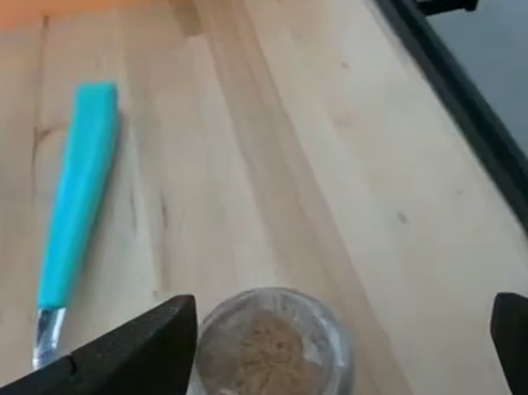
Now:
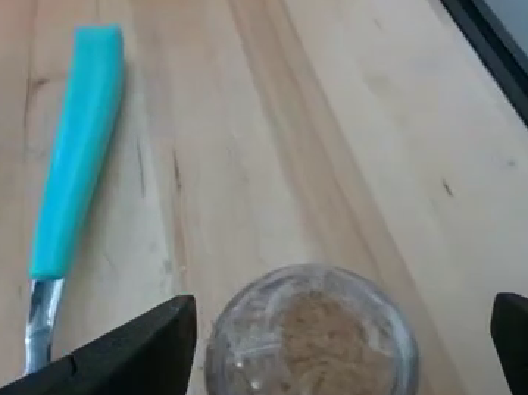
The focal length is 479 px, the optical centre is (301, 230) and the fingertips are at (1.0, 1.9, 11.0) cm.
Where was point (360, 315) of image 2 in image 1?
[302, 331]
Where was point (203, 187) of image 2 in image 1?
[187, 224]
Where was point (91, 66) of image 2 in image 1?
[90, 120]
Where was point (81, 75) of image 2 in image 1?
[81, 128]
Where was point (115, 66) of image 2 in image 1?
[110, 119]
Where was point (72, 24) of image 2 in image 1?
[74, 79]
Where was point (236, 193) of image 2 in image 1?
[215, 227]
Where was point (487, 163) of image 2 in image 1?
[440, 193]
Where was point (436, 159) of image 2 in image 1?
[394, 191]
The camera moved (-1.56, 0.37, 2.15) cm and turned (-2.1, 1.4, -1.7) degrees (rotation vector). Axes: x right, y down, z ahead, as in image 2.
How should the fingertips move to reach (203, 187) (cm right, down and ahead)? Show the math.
In image 1: (187, 224)
Lens distortion: small
Without the rotation = (187, 224) rotated by (2.1, -1.4, 1.7) degrees = (175, 203)
Parallax in x = 175 − 203 = -28 px
Pixels from centre = 175 − 301 = -126 px
Depth = (focal length × move right − pixels from centre × move ahead) ÷ parallax = (479 × (-1.56) − (-126) × 2.15) ÷ (-28) = (-747.24 − (-270.9)) ÷ (-28) = -476.34 ÷ (-28) = 17.0 cm
Right of the camera = (x − centre x) × depth ÷ focal length = (203 − 301) × 17.0 ÷ 479 = -3.5 cm
Down from the camera = (y − centre y) × depth ÷ focal length = (187 − 230) × 17.0 ÷ 479 = -1.5 cm
Offset = (right, down, depth) − fingertips = (-3.5, -1.5, 17.0) − (1.0, 1.9, 11.0) = (-4.5, -3.4, 6.0) cm
Between the fingers? no
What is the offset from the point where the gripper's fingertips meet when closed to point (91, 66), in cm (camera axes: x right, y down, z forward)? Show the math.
In image 1: (90, 120)
Lens distortion: small
Without the rotation = (90, 120) rotated by (2.1, -1.4, 1.7) degrees = (77, 93)
Parallax in y = 93 − 66 = 27 px
Pixels from centre = 93 − 230 = -137 px
Depth = (focal length × move down − pixels from centre × move ahead) ÷ parallax = (479 × 0.37 − (-137) × 2.15) ÷ 27 = (177.23 − (-294.55)) ÷ 27 = 471.78 ÷ 27 = 17.5 cm
Right of the camera = (x − centre x) × depth ÷ focal length = (91 − 301) × 17.5 ÷ 479 = -7.7 cm
Down from the camera = (y − centre y) × depth ÷ focal length = (66 − 230) × 17.5 ÷ 479 = -6.0 cm
Offset = (right, down, depth) − fingertips = (-7.7, -6.0, 17.5) − (1.0, 1.9, 11.0) = (-8.7, -7.9, 6.5) cm
Between the fingers? no
